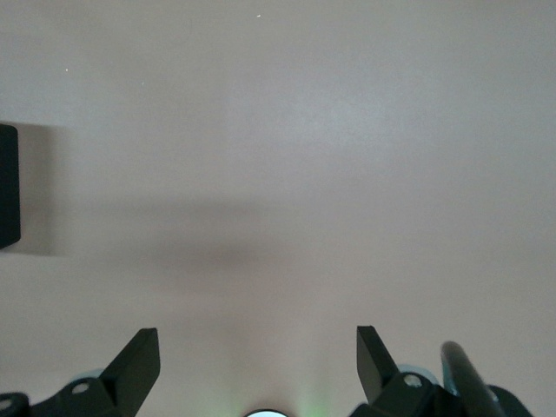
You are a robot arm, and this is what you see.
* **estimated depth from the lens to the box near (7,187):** 23.8 in
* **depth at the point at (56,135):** 24.6 in
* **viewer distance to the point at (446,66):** 23.8 in
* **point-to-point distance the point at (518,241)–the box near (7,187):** 38.3 in
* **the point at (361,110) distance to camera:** 24.3 in
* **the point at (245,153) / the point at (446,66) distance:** 15.7 in
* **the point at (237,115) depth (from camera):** 24.4 in
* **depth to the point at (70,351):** 27.6 in
